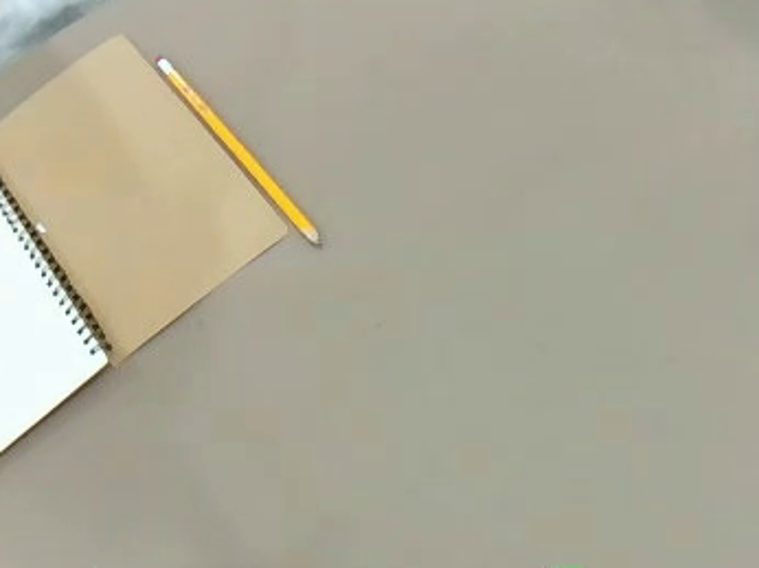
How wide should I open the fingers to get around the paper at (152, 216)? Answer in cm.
13.0 cm.
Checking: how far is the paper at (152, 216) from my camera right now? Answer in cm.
51.0 cm.
